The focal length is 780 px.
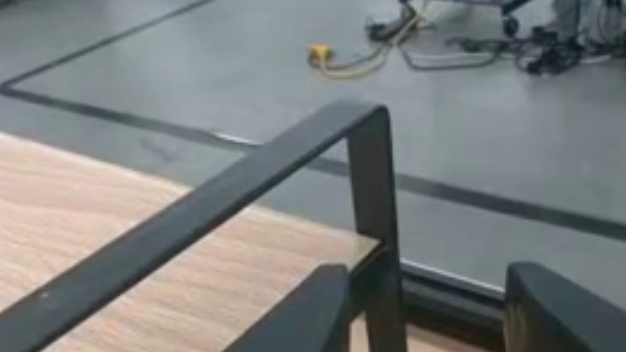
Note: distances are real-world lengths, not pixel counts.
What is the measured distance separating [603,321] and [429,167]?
217.7 centimetres

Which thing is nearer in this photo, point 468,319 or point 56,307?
point 56,307

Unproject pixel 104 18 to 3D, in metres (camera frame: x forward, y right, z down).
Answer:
(3.956, -1.041, -0.794)

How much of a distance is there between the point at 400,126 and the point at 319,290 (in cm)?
243.3

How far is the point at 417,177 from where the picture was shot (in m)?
2.203

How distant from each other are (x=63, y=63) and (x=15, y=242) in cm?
346.4

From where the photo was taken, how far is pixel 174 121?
108.17 inches

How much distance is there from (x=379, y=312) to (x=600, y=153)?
2.180 m

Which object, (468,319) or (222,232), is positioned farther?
(468,319)

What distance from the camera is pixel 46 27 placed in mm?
3946

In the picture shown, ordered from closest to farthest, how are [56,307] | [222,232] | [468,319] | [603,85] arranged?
[56,307], [222,232], [468,319], [603,85]

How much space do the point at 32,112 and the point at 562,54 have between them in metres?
1.976

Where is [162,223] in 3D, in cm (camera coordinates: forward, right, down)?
(12.8, -2.4, 0.7)

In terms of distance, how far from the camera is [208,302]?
0.539ft

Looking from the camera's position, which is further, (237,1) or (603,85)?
(237,1)

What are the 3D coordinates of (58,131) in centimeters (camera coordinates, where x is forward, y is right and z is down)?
(278.4, -88.8, -15.8)

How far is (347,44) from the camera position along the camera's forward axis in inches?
127.21

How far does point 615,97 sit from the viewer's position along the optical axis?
97.80 inches

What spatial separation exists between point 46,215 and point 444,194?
76.57 inches

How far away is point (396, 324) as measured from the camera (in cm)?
17.1

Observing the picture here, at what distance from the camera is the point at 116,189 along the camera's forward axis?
0.703 ft

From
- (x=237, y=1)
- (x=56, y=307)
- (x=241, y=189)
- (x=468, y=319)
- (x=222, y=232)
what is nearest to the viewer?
(x=56, y=307)

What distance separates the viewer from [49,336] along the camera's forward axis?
4.24 inches
